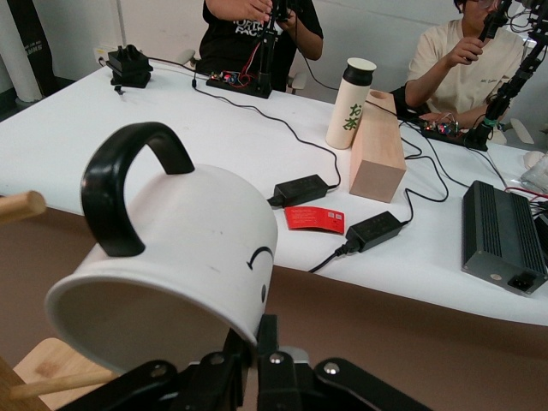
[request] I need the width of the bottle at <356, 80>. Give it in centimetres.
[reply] Something like 7 centimetres.
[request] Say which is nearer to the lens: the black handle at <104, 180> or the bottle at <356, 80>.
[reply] I'd say the black handle.
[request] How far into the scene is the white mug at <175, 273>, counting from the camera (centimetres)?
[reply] The camera is 11 centimetres from the white mug at <175, 273>.
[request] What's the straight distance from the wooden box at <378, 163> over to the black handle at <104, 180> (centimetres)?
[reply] approx 63 centimetres
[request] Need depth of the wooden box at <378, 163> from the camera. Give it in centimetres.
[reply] Its depth is about 67 centimetres.
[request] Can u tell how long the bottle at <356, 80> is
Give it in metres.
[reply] That's around 0.22 metres.
